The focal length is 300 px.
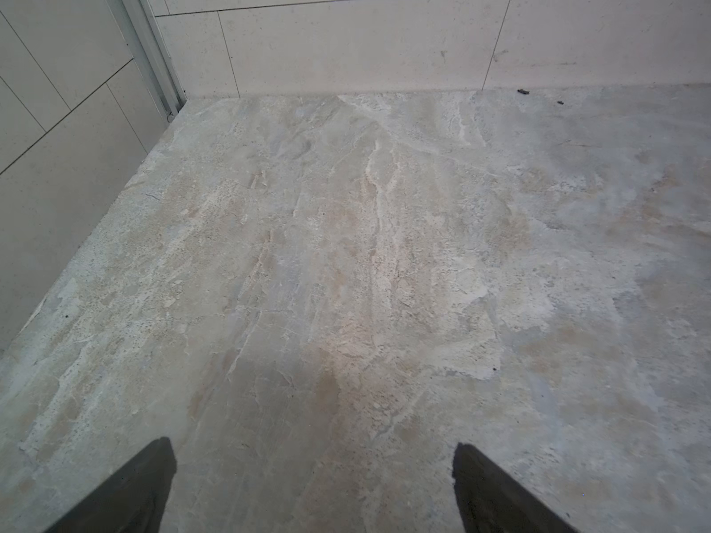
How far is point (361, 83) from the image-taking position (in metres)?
0.354

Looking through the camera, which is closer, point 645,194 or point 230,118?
point 645,194

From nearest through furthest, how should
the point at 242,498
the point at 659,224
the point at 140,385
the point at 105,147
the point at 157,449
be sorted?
the point at 157,449 → the point at 242,498 → the point at 140,385 → the point at 659,224 → the point at 105,147

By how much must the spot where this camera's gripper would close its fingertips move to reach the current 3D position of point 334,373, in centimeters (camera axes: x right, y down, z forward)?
(-0.1, 0.5, 7.4)

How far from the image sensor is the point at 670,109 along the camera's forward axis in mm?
312

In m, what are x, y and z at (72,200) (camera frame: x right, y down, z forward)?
(-0.283, -0.062, 0.266)

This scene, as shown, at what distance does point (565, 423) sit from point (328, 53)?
370 millimetres

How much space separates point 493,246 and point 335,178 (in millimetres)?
136

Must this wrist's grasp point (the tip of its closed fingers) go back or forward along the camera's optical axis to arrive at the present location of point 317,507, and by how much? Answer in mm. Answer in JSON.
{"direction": "forward", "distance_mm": 40}

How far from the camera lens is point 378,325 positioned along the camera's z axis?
0.185m

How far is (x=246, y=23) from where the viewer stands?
31.9cm

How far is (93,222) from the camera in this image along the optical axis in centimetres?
28.8

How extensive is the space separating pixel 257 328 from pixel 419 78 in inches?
12.44

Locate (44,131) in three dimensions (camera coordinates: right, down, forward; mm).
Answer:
(-284, -116, 241)

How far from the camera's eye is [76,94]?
0.268 metres

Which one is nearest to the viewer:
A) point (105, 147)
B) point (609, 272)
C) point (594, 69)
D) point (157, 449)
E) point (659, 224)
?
point (157, 449)

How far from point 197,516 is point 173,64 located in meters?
0.440

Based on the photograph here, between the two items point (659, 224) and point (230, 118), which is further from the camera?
point (230, 118)

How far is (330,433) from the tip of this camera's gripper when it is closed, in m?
0.065

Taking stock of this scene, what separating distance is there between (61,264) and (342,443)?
1.020ft

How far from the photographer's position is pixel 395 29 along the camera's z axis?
1.050 ft

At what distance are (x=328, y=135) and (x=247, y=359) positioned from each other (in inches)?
8.94

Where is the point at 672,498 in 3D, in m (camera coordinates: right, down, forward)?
(0.133, 0.092, 0.142)

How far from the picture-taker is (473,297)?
0.196 metres

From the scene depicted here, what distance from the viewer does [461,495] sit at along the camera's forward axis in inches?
3.66

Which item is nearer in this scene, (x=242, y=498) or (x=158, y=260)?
(x=242, y=498)

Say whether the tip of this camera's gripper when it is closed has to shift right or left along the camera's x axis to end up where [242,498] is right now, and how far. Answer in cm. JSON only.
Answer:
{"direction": "left", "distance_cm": 4.3}
